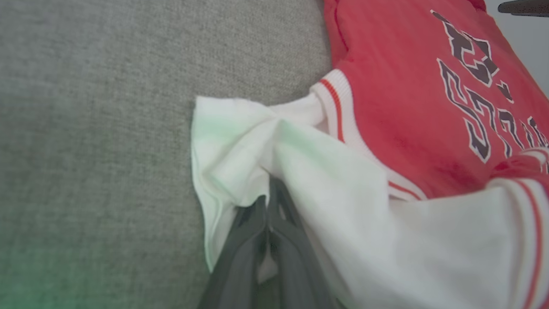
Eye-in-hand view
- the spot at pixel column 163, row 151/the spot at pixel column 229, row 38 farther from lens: the spot at pixel column 229, row 38
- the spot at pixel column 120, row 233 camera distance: 2.6 inches
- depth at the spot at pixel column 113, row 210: 2.6 inches
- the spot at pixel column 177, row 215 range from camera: 2.9 inches
